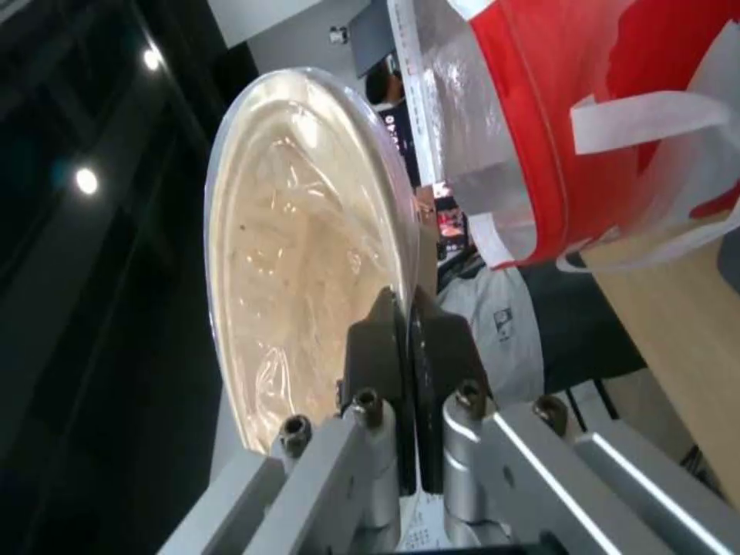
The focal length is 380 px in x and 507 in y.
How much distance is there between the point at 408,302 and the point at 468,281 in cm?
93.6

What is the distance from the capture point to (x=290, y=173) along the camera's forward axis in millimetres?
169

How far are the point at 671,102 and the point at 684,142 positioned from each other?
0.080 m

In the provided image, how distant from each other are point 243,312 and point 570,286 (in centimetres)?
93.5

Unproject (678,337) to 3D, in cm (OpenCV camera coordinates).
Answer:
(46.9, 6.4, 56.0)

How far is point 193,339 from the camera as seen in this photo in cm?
362.0

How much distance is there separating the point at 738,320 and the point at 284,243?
0.550 metres

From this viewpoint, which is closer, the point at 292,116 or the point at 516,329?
the point at 292,116

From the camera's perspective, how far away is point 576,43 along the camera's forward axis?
24.2 cm

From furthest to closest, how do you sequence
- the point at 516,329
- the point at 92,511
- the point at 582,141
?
the point at 92,511, the point at 516,329, the point at 582,141

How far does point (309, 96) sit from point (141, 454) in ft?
11.496

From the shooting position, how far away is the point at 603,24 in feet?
0.789

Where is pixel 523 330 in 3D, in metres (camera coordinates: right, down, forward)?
(0.396, 0.094, 0.953)

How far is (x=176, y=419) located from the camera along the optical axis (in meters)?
3.183

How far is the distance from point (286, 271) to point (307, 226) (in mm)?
24

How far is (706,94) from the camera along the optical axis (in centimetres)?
25.6

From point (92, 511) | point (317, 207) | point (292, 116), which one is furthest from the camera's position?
point (92, 511)

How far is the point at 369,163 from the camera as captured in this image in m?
0.133

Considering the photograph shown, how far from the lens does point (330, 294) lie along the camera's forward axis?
0.624ft

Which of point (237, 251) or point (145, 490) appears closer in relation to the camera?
point (237, 251)

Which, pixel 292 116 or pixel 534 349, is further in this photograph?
pixel 534 349

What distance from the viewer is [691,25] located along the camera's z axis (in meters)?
0.243

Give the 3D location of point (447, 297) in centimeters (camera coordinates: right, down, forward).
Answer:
(21.5, 3.5, 102.4)
